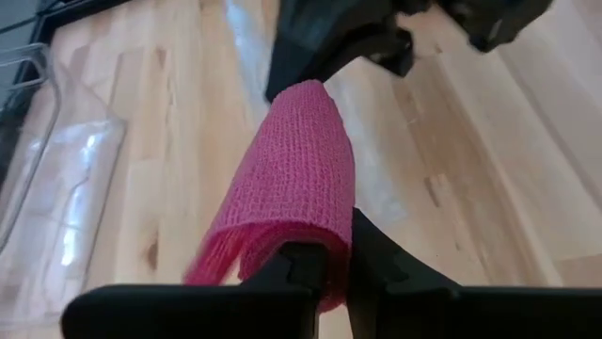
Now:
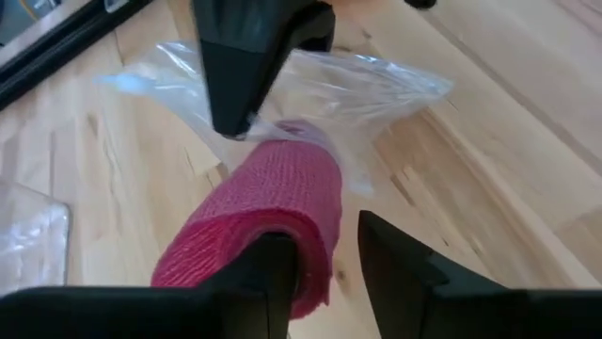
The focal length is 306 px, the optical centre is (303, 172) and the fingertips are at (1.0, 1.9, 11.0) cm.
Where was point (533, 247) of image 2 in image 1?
[532, 270]
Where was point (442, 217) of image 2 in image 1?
[460, 225]
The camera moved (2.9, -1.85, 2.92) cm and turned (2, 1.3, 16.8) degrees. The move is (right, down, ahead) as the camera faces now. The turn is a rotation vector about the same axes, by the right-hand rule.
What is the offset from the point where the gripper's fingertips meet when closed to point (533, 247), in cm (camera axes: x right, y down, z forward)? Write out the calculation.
Same point in image 1: (532, 270)
Lens distortion: small
Without the rotation = (532, 270) rotated by (-2, -1.3, -16.8) degrees = (543, 211)
Shift in y = 211 - 247 = -36 px
Pixels from centre = 211 - 172 = 39 px
Depth = (focal length * move down - pixels from centre * move ahead) / shift = (306 * (-1.85) - 39 * 2.92) / (-36) = (-566.1 - 113.88) / (-36) = -679.98 / (-36) = 18.9 cm
Right of the camera ≈ 14.4 cm
Down from the camera ≈ 4.7 cm
Offset = (right, down, depth) - fingertips = (14.4, 4.7, 18.9) - (1.0, 1.9, 11.0) = (13.4, 2.8, 7.9) cm
Would closing now pinch that exact spot? no
